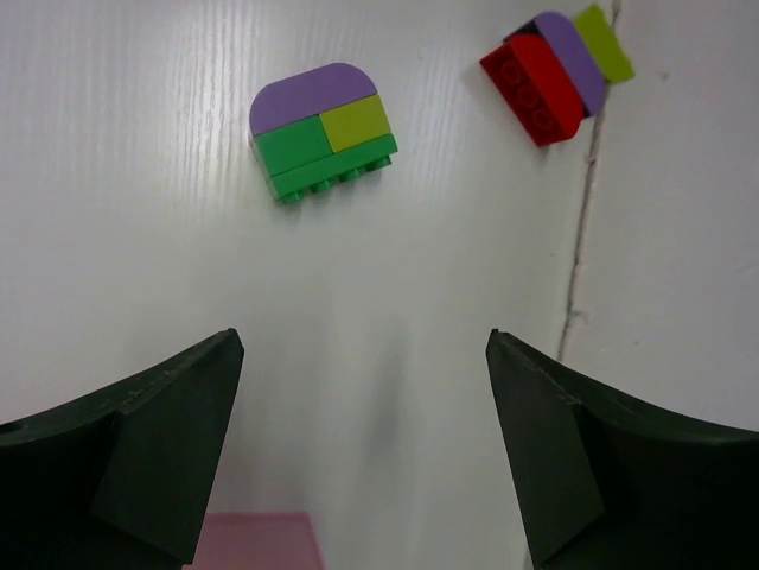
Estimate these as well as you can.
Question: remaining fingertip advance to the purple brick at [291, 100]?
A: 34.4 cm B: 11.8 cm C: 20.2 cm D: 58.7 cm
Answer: B: 11.8 cm

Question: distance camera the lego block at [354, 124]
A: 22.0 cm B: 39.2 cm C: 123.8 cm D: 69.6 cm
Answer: A: 22.0 cm

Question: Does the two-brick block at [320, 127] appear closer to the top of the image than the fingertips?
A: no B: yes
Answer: B: yes

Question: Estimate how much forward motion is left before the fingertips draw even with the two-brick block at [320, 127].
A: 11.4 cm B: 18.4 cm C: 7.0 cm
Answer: A: 11.4 cm

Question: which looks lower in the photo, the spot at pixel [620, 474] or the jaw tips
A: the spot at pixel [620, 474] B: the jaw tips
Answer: A: the spot at pixel [620, 474]

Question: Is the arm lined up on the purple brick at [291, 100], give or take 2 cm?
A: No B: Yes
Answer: A: No

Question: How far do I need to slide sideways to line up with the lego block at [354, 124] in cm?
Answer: Left 0.7 cm.

